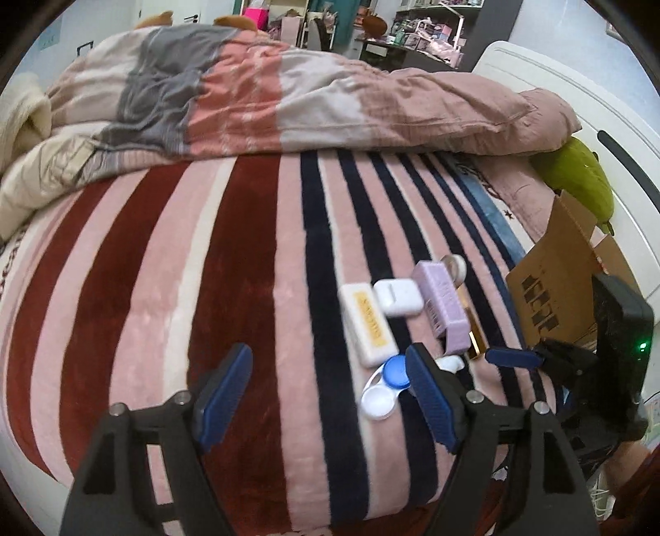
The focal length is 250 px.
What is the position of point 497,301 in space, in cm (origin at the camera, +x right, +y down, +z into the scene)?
(23.6, 3.1, 29.7)

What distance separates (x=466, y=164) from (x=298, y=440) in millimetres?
712

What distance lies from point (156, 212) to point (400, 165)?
17.42 inches

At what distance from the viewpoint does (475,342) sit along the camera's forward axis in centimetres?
23.3

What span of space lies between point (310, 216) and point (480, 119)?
0.449 m

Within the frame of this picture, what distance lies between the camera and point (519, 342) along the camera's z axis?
0.263 meters

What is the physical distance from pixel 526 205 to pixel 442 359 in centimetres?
48.6

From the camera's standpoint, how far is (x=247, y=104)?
0.328 metres

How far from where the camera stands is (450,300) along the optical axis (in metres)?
0.245

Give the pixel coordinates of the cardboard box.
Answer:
(553, 285)

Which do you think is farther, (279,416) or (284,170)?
(284,170)

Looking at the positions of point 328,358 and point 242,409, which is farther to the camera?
point 328,358

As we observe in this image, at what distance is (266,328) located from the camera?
212 millimetres

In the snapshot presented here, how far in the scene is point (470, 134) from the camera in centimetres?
41.9

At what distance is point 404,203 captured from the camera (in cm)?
37.7

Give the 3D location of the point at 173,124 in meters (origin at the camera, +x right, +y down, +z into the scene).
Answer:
(-0.254, -0.253, 0.297)

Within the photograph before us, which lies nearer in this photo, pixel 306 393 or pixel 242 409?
pixel 242 409

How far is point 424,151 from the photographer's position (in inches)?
21.31
